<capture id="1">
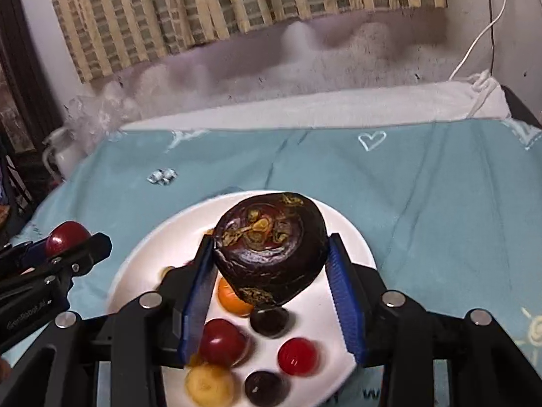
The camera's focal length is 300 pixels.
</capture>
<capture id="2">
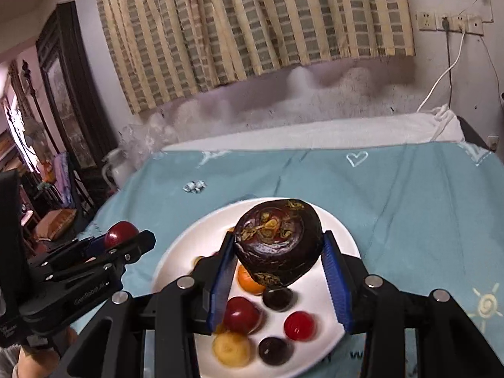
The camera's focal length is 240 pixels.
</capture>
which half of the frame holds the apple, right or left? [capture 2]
left

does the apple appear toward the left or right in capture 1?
left

